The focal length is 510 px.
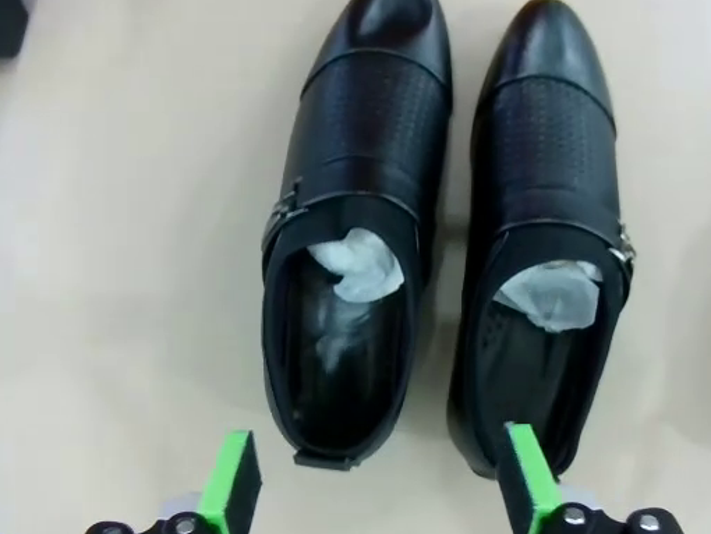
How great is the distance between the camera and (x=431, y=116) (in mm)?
250

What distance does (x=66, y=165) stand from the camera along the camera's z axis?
1.031 ft

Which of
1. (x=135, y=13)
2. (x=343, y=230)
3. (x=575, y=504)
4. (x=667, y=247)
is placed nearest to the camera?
(x=575, y=504)

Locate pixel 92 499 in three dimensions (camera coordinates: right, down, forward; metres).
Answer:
(-0.201, 0.172, 0.317)

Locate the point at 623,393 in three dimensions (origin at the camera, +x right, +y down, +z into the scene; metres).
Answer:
(0.175, 0.081, 0.290)

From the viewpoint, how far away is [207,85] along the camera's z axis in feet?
1.006

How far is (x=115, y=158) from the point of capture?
0.312m

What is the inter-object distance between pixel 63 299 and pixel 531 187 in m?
0.307

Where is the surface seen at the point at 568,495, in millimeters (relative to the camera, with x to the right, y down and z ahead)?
(49, 52, 100)

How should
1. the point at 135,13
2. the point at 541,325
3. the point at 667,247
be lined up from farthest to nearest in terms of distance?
the point at 135,13 > the point at 667,247 > the point at 541,325

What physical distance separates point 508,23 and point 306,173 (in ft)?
0.582

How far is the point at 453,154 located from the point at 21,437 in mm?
379

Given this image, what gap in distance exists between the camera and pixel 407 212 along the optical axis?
213mm

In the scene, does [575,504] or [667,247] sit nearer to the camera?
[575,504]

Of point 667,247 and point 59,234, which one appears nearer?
point 667,247

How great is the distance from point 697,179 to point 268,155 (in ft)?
0.934

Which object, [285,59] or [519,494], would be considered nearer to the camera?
[519,494]

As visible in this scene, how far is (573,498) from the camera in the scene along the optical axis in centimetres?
9.9

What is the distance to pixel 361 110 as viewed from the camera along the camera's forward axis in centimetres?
24.1

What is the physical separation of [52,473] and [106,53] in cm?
31.6

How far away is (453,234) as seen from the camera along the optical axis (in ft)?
0.975

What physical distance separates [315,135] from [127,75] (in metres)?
0.168

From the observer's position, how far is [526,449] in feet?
0.396
